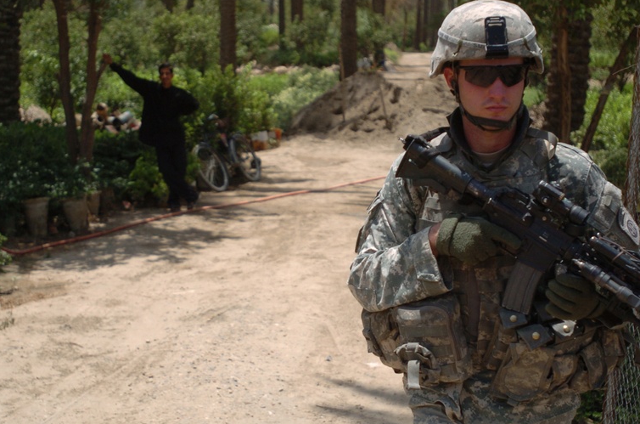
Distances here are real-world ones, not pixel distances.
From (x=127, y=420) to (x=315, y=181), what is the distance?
8344 mm

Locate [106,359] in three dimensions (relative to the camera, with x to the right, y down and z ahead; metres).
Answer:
(-1.48, 1.02, 5.95)

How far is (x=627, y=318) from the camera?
2.38 m

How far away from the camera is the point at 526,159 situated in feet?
8.59

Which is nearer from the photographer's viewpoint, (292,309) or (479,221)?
(479,221)

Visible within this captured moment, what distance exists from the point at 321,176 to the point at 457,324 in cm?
1119

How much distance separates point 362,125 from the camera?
59.1ft

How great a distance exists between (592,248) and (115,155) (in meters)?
9.43

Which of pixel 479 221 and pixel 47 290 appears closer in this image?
pixel 479 221

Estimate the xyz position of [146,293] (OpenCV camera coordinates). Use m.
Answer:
(-1.49, 0.70, 7.39)

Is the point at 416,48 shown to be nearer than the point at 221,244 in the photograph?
No

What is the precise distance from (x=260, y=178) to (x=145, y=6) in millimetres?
22905

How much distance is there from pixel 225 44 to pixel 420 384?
14.4m

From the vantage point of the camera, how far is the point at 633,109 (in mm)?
3807

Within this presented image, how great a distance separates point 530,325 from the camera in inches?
97.1

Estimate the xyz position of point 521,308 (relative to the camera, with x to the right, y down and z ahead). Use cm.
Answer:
(57, 27, 244)

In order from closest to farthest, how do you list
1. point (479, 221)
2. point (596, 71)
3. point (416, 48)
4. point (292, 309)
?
point (479, 221) → point (292, 309) → point (596, 71) → point (416, 48)

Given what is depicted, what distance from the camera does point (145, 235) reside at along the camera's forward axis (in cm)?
940

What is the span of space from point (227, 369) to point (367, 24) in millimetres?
27263

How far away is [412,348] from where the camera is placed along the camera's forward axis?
2.52 m

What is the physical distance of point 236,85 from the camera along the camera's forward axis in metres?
13.5

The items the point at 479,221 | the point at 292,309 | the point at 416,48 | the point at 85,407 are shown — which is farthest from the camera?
the point at 416,48

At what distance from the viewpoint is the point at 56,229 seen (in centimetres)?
935
